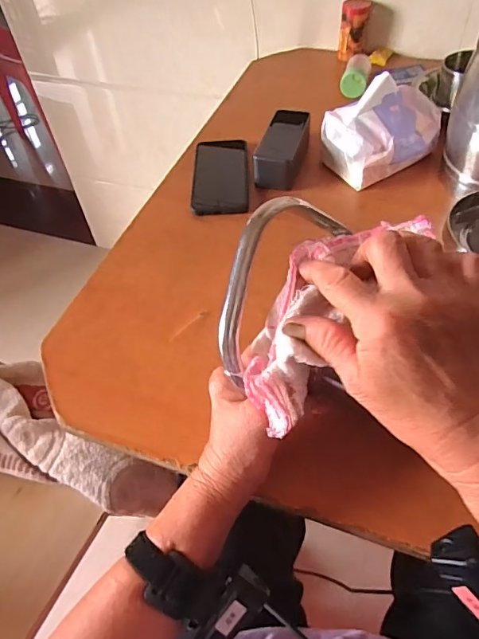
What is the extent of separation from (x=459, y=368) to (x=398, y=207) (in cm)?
41.2

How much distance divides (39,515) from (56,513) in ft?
0.08

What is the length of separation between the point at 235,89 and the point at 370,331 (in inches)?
27.53

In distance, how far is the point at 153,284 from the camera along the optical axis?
536 mm

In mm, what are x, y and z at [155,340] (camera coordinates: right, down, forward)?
(-90, 23, 493)

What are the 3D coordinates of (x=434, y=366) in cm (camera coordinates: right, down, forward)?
(10.8, 2.6, 25.5)

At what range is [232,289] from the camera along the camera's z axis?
1.078ft

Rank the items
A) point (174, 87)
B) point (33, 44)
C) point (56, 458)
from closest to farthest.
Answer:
1. point (56, 458)
2. point (174, 87)
3. point (33, 44)

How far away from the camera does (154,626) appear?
31.4 centimetres

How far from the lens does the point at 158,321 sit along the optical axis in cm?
50.6

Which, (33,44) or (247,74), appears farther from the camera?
(33,44)

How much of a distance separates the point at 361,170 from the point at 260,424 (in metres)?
0.41

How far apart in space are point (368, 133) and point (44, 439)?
1.946 ft

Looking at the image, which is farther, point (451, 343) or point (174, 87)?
point (174, 87)

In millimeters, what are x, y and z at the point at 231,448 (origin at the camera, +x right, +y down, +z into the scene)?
(-6, 96, 343)

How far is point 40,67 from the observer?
6.906 feet

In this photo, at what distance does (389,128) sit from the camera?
59.1cm

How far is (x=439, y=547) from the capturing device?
0.30m

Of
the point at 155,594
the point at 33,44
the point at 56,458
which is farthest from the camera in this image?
the point at 33,44

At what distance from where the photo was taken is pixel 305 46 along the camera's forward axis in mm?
900

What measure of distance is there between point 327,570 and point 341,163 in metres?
0.76

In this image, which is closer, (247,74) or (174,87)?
(247,74)

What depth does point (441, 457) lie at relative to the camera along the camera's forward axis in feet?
0.84
